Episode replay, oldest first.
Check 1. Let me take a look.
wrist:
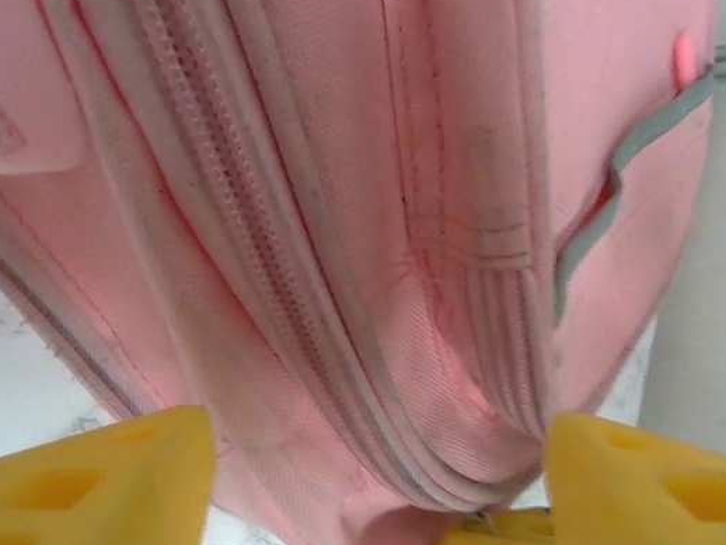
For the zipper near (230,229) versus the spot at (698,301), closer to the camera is the zipper near (230,229).
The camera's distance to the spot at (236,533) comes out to 8 in.
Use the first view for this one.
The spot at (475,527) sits 6 in from the camera.
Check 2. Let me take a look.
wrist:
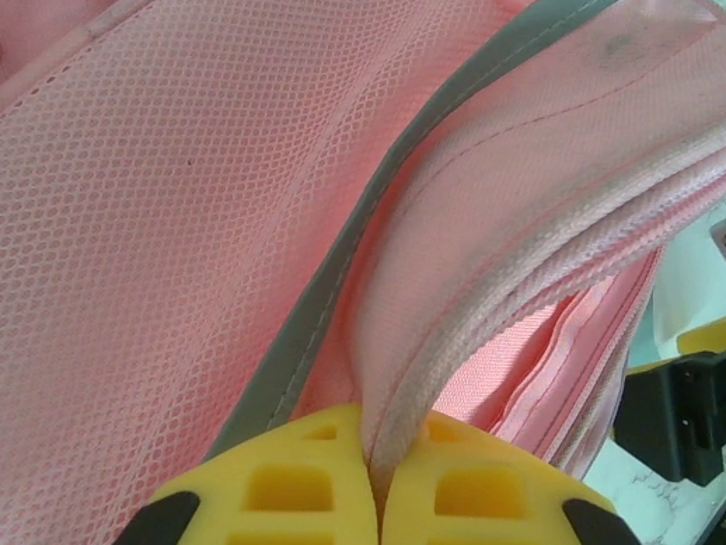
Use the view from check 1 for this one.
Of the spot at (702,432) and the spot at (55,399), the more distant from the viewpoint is the spot at (702,432).
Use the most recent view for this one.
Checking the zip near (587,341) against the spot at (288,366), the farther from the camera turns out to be the zip near (587,341).
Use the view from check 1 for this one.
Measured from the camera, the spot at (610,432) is 3 in away.
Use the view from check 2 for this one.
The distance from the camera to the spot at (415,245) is 4 in.
